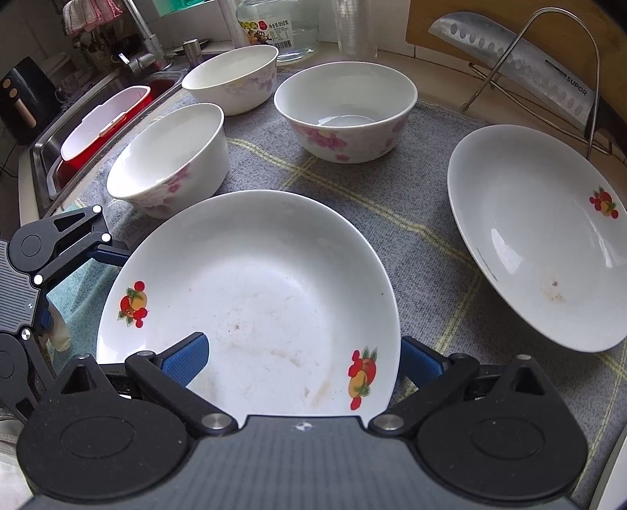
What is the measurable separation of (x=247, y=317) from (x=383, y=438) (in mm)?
129

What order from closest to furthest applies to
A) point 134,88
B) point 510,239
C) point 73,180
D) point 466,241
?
1. point 466,241
2. point 510,239
3. point 73,180
4. point 134,88

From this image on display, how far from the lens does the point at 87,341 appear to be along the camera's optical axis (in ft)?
0.62

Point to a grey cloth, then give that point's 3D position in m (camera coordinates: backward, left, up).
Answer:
[423,251], at (-0.174, -0.076, 0.012)

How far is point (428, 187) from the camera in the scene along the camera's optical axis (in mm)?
196

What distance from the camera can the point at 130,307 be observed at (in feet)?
0.56

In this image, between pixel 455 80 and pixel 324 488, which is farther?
pixel 455 80

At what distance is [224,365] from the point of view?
0.526 feet

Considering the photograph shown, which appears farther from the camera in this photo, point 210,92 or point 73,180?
point 73,180

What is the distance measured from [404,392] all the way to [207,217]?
16.1 cm

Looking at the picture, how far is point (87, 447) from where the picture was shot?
36mm

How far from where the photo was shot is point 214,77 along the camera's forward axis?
0.940ft

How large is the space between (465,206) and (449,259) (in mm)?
35

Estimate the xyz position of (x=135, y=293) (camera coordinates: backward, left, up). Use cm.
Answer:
(-17.5, 11.5, -1.6)

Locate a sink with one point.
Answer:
(42,156)

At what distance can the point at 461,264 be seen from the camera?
6.52 inches

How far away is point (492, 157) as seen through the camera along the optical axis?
176 millimetres

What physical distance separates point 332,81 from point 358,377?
0.23 meters

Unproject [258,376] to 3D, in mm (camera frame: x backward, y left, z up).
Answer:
(-154, 25, -59)
